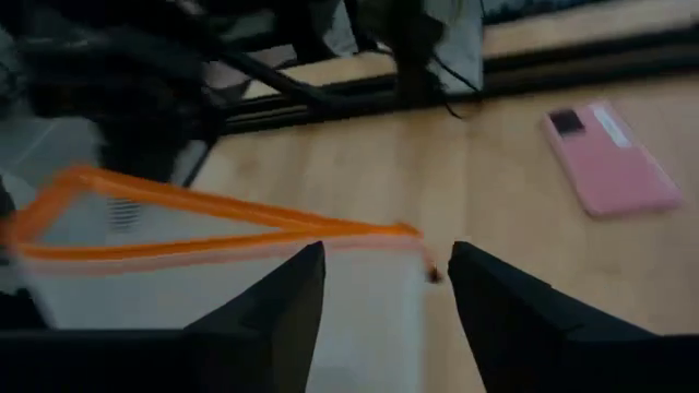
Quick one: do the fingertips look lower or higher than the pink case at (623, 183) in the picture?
The fingertips are lower in the picture.
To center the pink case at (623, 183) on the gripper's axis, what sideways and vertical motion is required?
Shift 24.3 centimeters right and 4.8 centimeters down.
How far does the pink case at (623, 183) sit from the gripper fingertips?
Close to 33.1 centimeters.
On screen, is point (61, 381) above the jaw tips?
No.
